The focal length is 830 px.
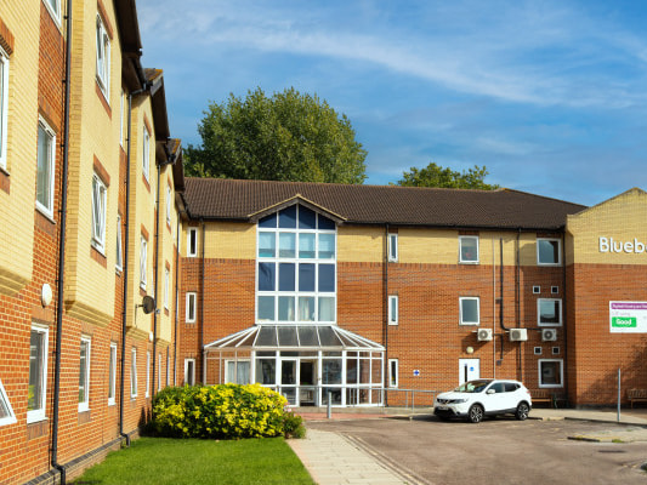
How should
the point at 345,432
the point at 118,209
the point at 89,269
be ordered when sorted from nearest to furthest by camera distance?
the point at 89,269 → the point at 118,209 → the point at 345,432

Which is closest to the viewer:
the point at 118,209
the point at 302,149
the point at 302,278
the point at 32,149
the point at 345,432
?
the point at 32,149

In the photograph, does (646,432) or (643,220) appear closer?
(646,432)

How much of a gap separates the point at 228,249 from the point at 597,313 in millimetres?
15976

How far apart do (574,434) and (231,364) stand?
49.3 feet

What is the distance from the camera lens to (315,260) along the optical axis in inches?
1378

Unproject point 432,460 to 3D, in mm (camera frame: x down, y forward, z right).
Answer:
(4574, 17417, 2294)

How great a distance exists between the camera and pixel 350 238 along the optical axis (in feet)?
116

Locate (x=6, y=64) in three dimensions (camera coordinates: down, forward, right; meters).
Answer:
(-1.84, 8.61, -3.28)

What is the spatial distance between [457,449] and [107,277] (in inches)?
383

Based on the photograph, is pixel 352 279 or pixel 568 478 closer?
pixel 568 478

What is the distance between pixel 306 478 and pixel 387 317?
22.5 m

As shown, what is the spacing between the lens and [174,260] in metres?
31.2

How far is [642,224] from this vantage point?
3609 cm

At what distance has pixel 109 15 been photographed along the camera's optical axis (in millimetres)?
14790

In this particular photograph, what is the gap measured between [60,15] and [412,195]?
2862cm

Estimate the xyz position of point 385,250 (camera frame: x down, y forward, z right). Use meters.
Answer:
(0.34, 35.59, 2.66)

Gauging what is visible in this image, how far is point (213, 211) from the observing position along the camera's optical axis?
34.9 m

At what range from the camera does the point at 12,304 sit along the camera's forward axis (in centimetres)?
938

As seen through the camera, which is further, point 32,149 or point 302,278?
point 302,278

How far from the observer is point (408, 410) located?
109ft

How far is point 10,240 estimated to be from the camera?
28.2 ft

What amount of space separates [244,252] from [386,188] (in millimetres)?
8793
